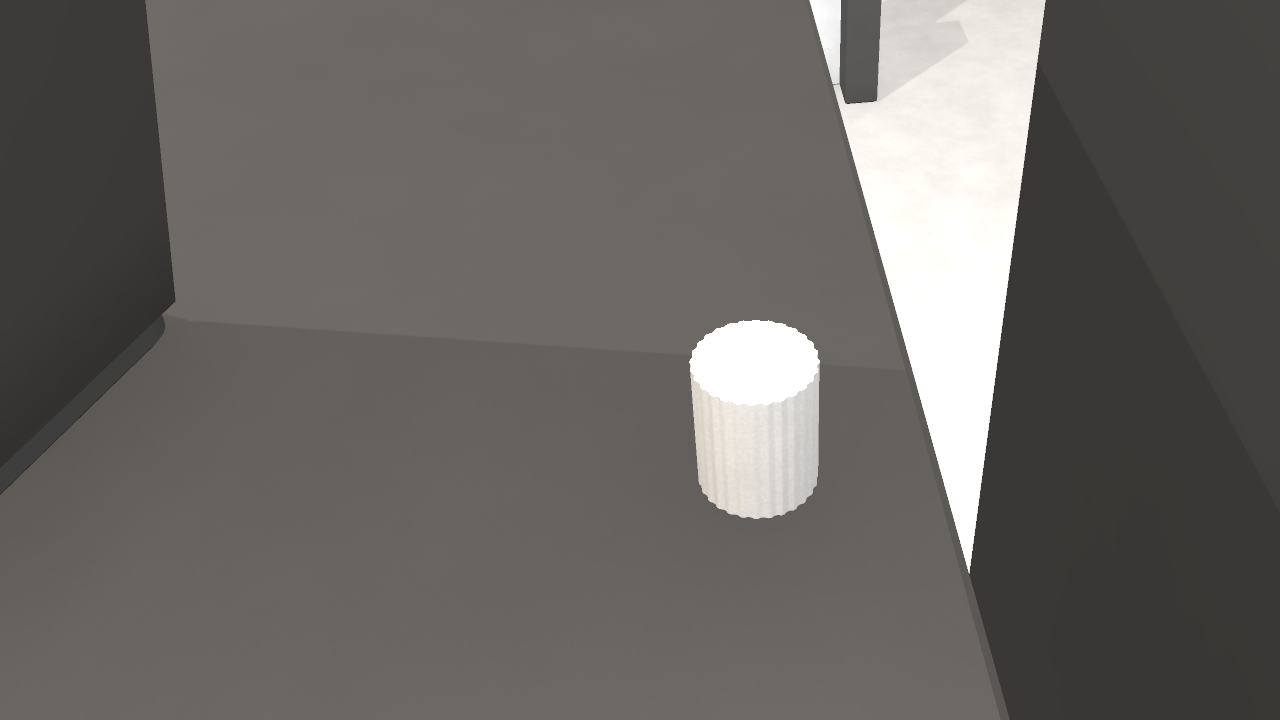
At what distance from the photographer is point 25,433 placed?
27.2cm

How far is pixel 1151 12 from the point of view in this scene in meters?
0.554

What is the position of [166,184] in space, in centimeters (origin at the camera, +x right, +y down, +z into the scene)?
(-13.4, -5.0, 36.4)

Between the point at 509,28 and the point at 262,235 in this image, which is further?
the point at 509,28

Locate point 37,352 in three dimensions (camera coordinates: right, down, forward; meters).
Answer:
(-0.124, -0.002, 0.264)

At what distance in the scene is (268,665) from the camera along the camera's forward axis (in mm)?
234

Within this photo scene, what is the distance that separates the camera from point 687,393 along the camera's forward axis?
0.280 metres

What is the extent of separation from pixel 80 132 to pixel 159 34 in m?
0.211

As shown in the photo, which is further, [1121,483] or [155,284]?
[1121,483]

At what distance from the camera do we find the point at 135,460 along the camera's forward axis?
279 mm

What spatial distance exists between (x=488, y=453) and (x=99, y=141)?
9.9 centimetres

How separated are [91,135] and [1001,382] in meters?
0.718

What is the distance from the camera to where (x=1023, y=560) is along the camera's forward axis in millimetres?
850

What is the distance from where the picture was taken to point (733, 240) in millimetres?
321

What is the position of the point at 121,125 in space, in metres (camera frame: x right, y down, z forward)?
(-0.104, -0.047, 0.257)

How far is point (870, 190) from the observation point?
186.7 cm

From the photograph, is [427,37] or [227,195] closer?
[227,195]

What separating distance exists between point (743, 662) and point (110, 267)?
0.159 metres

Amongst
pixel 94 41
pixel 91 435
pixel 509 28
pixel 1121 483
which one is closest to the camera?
pixel 94 41

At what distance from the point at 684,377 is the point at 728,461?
0.045 metres

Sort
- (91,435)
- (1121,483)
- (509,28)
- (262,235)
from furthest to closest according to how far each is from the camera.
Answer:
(1121,483), (509,28), (262,235), (91,435)

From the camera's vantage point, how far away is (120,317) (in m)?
0.288

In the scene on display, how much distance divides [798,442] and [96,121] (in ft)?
0.489
